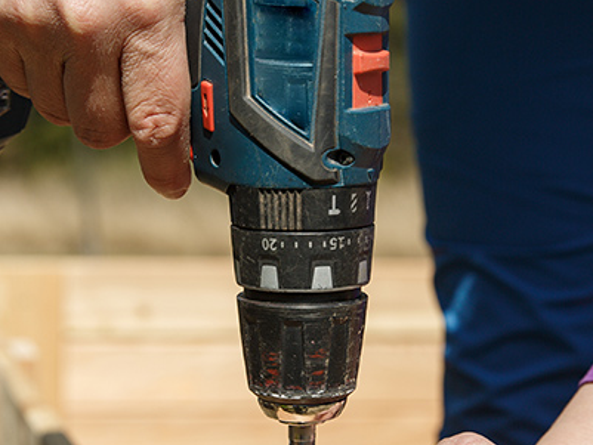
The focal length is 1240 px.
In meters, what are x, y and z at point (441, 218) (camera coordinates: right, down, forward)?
(0.17, 0.00, 1.43)

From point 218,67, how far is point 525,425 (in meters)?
0.59

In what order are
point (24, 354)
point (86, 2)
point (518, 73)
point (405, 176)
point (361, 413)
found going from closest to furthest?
point (86, 2) < point (518, 73) < point (24, 354) < point (361, 413) < point (405, 176)

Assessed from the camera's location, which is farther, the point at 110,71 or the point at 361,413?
the point at 361,413

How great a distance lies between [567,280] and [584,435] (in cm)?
50

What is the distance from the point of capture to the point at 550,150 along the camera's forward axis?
1.35 meters

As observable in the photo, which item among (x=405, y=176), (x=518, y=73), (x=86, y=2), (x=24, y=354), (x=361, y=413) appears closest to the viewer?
(x=86, y=2)

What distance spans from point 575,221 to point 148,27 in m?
0.59

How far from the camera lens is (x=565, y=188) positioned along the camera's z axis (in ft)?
4.42

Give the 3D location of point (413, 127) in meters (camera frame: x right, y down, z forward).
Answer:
(0.14, -0.12, 1.53)

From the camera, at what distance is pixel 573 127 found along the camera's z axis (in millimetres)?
1353

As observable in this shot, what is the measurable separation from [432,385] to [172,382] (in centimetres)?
80

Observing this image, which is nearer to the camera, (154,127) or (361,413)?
(154,127)

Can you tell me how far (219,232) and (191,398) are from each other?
443cm

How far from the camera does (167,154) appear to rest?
105cm

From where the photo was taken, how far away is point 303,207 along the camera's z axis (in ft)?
3.09

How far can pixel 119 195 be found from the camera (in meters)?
8.31

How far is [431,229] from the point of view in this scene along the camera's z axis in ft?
4.79

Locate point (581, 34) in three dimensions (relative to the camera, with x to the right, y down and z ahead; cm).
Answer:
(31, -20, 136)

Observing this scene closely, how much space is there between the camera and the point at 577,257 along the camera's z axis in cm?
136

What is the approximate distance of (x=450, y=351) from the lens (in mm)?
1410

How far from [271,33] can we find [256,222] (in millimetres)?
144

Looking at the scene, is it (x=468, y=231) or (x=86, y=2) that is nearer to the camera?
(x=86, y=2)
